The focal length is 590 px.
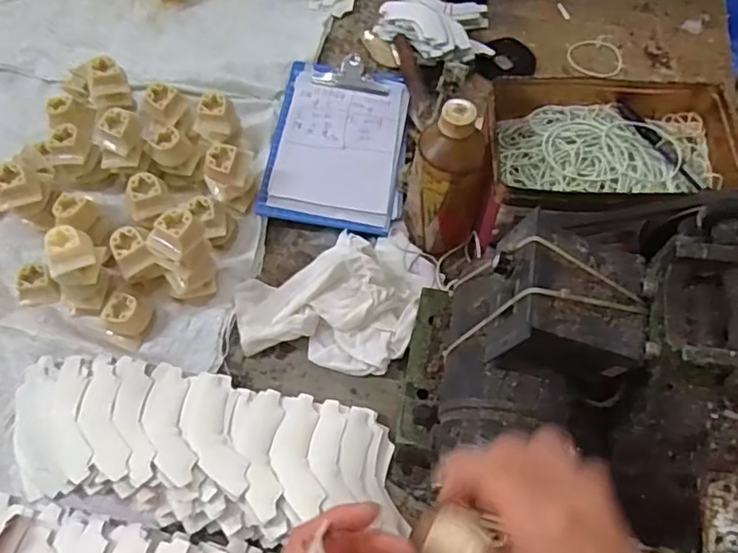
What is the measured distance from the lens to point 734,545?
1.047 ft

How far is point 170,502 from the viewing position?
505 mm

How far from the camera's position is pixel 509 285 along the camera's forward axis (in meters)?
0.409

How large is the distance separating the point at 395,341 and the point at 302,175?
0.227 meters

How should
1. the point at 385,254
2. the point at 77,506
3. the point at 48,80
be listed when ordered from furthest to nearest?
the point at 48,80 → the point at 385,254 → the point at 77,506

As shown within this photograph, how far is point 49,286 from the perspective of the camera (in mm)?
628

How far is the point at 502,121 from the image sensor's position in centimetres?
62.8

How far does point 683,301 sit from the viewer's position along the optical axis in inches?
14.82

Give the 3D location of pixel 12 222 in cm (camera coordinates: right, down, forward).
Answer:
(-40.9, -6.2, 68.2)

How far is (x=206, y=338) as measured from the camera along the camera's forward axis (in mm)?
597

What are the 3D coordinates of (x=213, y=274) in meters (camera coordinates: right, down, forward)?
(-0.160, -0.002, 0.612)

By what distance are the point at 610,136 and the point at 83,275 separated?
1.711 ft

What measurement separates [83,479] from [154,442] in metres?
0.064

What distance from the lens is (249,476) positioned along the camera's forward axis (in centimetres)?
51.2

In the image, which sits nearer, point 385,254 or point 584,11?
point 385,254

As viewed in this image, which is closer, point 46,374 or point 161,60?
point 46,374

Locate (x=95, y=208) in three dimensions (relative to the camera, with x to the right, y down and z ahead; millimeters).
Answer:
(-283, -70, 614)

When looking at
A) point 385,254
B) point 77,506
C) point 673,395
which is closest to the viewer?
point 673,395

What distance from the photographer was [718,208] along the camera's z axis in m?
0.390

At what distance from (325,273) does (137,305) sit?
0.191 m

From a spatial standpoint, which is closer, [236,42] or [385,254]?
[385,254]

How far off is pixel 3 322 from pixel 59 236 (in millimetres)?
122

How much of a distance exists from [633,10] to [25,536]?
3.164 ft
